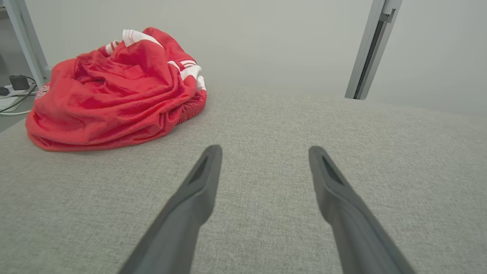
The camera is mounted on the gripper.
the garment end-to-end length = 23.7 cm
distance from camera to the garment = 25.7 cm
